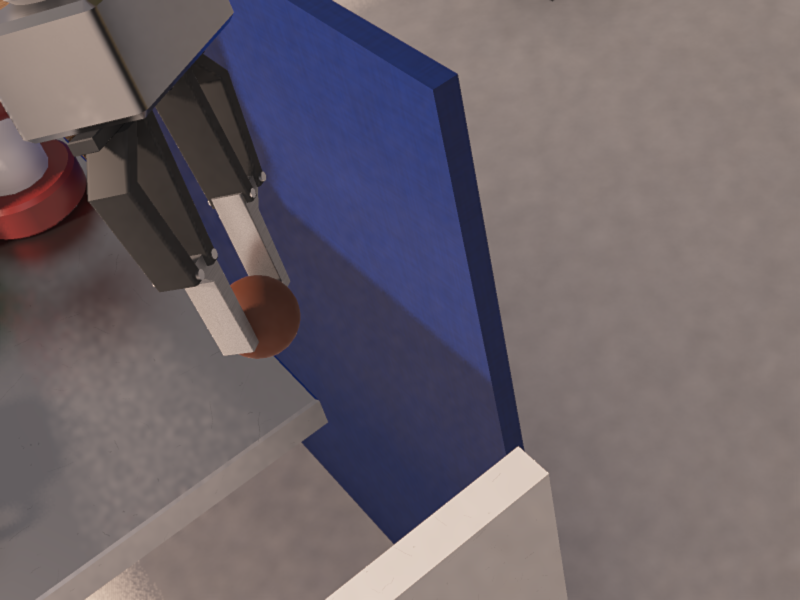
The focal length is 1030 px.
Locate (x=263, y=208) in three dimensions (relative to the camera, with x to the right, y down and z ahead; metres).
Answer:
(-0.145, -0.097, 1.098)

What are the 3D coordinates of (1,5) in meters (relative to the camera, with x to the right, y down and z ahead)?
(-0.788, -0.582, 2.036)

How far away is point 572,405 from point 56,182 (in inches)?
41.78

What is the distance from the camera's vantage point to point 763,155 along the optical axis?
204.9cm

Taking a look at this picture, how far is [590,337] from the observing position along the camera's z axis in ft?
5.98

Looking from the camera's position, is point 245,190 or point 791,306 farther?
point 791,306

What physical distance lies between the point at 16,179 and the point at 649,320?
48.10 inches

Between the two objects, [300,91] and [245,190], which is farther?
[300,91]

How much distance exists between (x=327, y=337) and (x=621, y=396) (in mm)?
710

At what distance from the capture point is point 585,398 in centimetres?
173.7

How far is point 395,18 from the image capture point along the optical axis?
8.648 feet

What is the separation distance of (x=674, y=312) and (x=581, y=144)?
505 millimetres

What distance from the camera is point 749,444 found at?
1.62 metres

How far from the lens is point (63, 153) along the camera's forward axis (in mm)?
922

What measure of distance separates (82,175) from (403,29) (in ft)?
5.85

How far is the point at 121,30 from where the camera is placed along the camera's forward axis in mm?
367

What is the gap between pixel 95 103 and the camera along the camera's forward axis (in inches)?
14.81

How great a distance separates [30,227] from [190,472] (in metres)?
0.32

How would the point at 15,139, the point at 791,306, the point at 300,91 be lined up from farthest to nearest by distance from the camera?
the point at 791,306
the point at 15,139
the point at 300,91

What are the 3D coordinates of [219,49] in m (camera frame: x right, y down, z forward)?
(-0.159, -0.221, 0.910)

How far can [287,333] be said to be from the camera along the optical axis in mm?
479

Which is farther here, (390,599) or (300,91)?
(300,91)

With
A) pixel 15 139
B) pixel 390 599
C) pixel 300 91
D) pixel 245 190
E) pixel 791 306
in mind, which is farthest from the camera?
pixel 791 306
